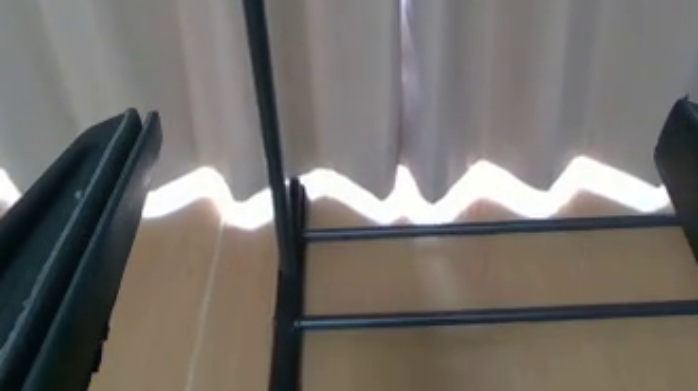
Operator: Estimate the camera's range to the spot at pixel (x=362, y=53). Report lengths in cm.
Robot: Around 93.9 cm.
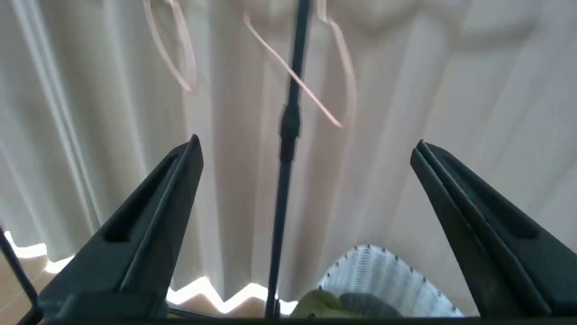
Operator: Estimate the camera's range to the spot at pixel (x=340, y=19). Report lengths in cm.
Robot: Around 53.6 cm.
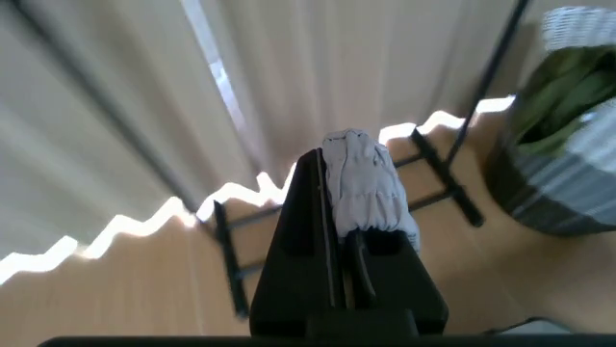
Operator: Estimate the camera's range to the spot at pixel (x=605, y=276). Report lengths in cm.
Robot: Around 82.6 cm.
